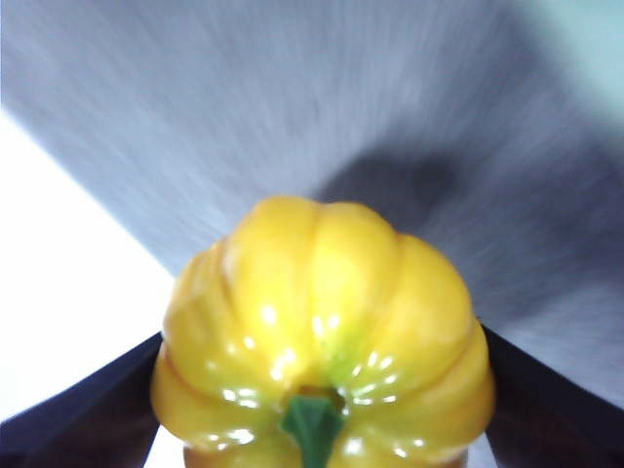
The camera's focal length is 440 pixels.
Checking the spot at (108, 319) against the spot at (576, 213), the one with less depth is the spot at (576, 213).
The camera sees the spot at (267, 289) at a depth of 0.089 m.
From the viewpoint of this photo, the spot at (481, 167) is 0.155 m away.
